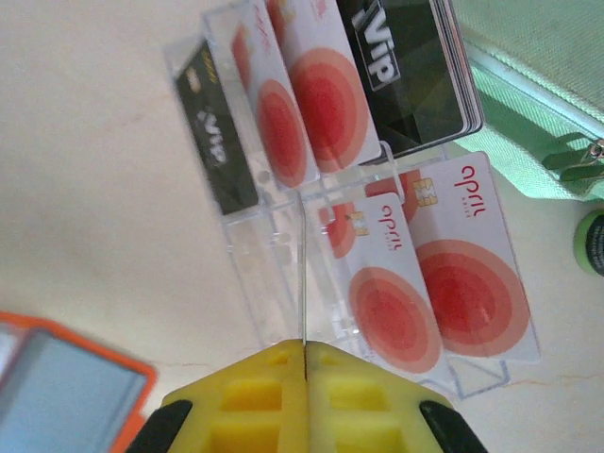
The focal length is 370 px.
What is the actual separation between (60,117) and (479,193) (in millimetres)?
228

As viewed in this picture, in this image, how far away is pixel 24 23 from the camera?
0.210 m

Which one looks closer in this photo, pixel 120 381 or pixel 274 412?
pixel 274 412

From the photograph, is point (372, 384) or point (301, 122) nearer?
point (372, 384)

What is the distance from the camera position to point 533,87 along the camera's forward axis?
0.167 m

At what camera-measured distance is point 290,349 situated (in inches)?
3.32

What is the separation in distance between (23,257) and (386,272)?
0.208 metres

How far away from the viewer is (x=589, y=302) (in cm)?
27.1

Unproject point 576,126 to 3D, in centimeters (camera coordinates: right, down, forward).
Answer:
(13.2, -4.8, 17.6)

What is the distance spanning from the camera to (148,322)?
0.228 metres

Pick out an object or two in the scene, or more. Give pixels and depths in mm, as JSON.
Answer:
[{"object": "card", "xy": [392, 316], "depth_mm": 172}, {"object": "tray", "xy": [269, 283], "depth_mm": 236}]

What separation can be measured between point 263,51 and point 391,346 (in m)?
0.152

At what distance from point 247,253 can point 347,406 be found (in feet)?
0.546

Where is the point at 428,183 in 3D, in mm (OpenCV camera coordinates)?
(53, -18, 153)

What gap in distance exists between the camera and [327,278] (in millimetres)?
242

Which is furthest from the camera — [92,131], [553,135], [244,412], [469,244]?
[92,131]

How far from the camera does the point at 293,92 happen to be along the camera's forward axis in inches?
6.89

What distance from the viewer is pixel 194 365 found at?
233 mm
